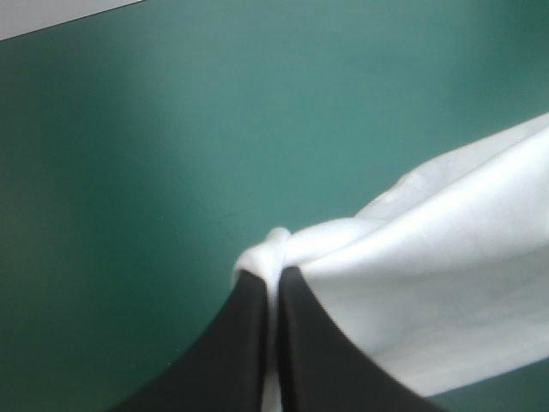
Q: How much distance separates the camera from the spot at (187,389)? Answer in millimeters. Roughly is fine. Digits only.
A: 64
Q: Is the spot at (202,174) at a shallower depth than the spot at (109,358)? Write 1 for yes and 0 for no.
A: 0
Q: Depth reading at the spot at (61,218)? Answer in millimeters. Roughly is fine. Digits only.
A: 443
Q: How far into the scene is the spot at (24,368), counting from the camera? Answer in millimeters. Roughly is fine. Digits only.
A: 387
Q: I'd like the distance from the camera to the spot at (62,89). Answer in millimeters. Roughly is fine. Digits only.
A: 507
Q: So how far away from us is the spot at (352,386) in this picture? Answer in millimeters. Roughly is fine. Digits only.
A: 64
